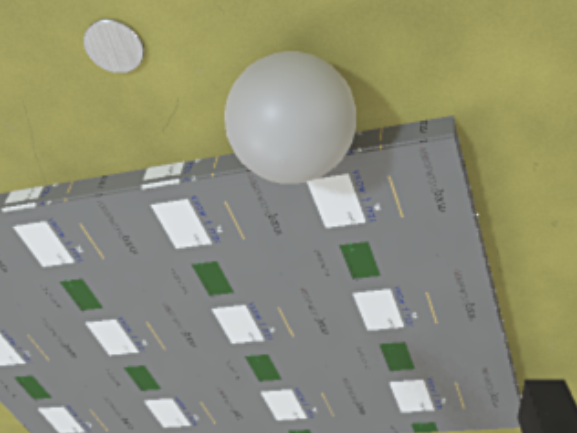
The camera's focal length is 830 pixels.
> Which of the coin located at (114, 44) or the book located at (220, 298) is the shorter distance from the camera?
coin
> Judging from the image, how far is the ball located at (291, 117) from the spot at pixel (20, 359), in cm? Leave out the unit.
21.7
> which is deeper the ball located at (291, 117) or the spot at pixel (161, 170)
spot at pixel (161, 170)
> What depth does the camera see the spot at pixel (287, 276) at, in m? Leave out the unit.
0.316
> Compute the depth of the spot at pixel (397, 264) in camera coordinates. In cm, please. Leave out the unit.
30.3
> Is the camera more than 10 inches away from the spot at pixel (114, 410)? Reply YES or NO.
YES
